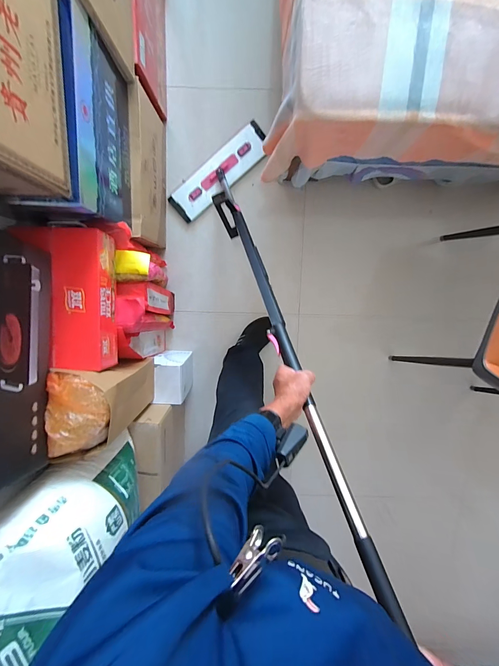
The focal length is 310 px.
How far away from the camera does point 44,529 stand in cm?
64.7

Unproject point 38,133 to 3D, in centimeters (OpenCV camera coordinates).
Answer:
(-34.9, -32.9, 51.0)

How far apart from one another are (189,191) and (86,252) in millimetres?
547

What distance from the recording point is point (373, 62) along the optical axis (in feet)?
2.09

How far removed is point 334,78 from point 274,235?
0.59 meters

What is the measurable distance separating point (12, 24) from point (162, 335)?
2.947 ft

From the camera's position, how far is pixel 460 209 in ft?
3.76

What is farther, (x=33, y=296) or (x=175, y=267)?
(x=175, y=267)

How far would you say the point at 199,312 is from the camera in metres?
1.26

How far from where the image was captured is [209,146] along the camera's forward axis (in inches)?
69.07

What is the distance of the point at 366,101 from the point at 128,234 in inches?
25.67

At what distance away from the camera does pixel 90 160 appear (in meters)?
0.65

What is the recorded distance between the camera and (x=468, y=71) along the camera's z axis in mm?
645

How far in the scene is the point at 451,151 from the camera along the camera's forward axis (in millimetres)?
795

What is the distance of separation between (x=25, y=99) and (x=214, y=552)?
65.8 centimetres

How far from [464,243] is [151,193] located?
1.17 metres

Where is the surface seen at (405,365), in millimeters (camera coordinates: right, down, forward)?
(826, 175, 1635)

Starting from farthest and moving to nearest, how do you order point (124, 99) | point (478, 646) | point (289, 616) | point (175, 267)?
point (478, 646) > point (175, 267) > point (124, 99) > point (289, 616)

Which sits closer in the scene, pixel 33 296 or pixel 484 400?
pixel 33 296

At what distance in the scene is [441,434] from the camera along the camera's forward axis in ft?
5.33

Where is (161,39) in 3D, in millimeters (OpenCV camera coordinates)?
(-291, -972, 1021)

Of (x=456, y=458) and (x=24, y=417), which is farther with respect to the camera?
(x=456, y=458)

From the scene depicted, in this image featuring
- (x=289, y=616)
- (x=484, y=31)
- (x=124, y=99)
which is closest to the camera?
(x=289, y=616)
